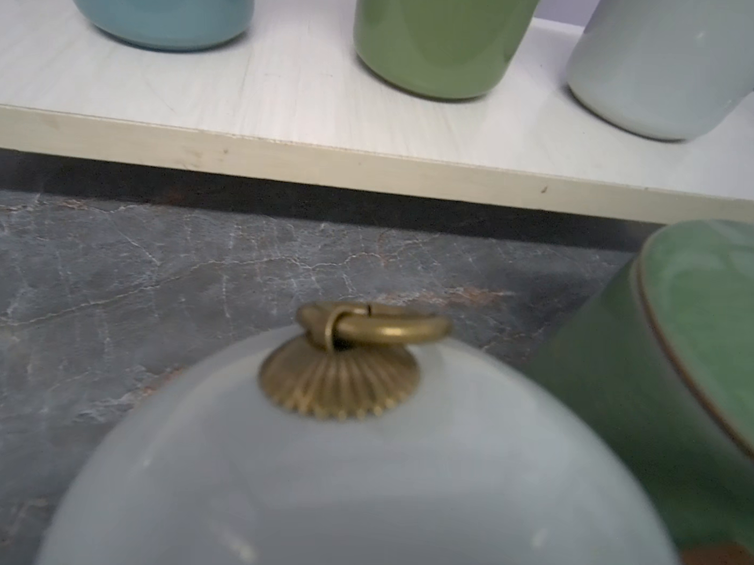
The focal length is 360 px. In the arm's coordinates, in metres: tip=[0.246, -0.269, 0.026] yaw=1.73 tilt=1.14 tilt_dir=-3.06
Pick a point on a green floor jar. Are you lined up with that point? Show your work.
Green floor jar: at (441, 21)
Where the gripper would land if it went straight down: (324, 502)
Error right in the image ≈ 0.030 m
Error up in the image ≈ 0.136 m
Image right, in the arm's axes = (cos(yaw), sin(yaw)) = (cos(1.73), sin(1.73)) = (-0.159, 0.987)
Image up, in the arm's axes = (-sin(yaw), cos(yaw)) = (-0.987, -0.159)
Move = error right × image right + error up × image up = 0.030 × (-0.159, 0.987) + 0.136 × (-0.987, -0.159) = (-0.139, 0.008) m
New position = tip + move = (0.246, -0.269) + (-0.139, 0.008) = (0.107, -0.261) m
Distance to move = √((-0.139)² + 0.008²) = 0.139 m
Lined up (within 0.02 m)? 0.139 ≥ 0.02, so no
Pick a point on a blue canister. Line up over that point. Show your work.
Blue canister: at (166, 5)
Where the gripper would land if it went straight down: (324, 502)
Error right in the image ≈ -0.072 m
Error up in the image ≈ 0.140 m
Image right, in the arm's axes = (cos(yaw), sin(yaw)) = (cos(1.73), sin(1.73)) = (-0.159, 0.987)
Image up, in the arm's axes = (-sin(yaw), cos(yaw)) = (-0.987, -0.159)
Move = error right × image right + error up × image up = -0.072 × (-0.159, 0.987) + 0.140 × (-0.987, -0.159) = (-0.127, -0.093) m
New position = tip + move = (0.246, -0.269) + (-0.127, -0.093) = (0.119, -0.362) m
Distance to move = √((-0.127)² + (-0.093)²) = 0.157 m
Lined up already (within 0.02 m)? 0.157 ≥ 0.02, so no
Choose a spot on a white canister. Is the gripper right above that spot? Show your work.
White canister: at (692, 30)
Where the gripper would land if it went straight down: (324, 502)
Error right in the image ≈ 0.130 m
Error up in the image ≈ 0.139 m
Image right, in the arm's axes = (cos(yaw), sin(yaw)) = (cos(1.73), sin(1.73)) = (-0.159, 0.987)
Image up, in the arm's axes = (-sin(yaw), cos(yaw)) = (-0.987, -0.159)
Move = error right × image right + error up × image up = 0.130 × (-0.159, 0.987) + 0.139 × (-0.987, -0.159) = (-0.158, 0.106) m
New position = tip + move = (0.246, -0.269) + (-0.158, 0.106) = (0.088, -0.163) m
Distance to move = √((-0.158)² + 0.106²) = 0.190 m
Lined up (within 0.02 m)? 0.190 ≥ 0.02, so no
